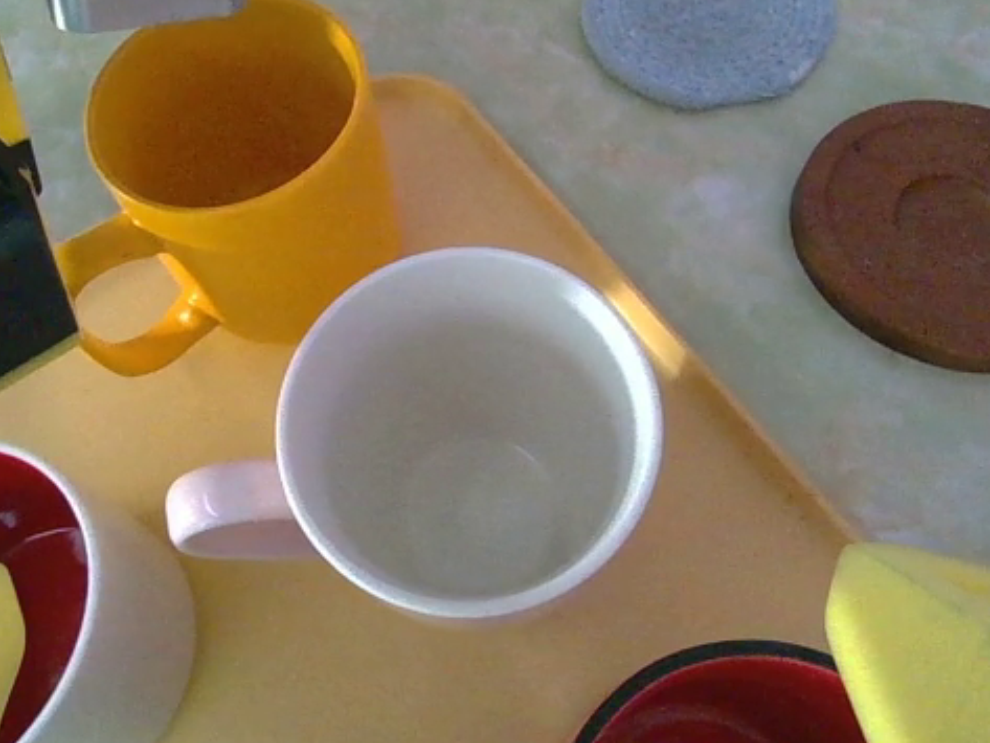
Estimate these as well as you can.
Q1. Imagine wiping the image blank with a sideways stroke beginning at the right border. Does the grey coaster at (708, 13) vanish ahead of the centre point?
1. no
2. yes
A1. 2.

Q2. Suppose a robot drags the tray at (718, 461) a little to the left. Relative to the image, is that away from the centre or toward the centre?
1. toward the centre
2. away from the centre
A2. 1.

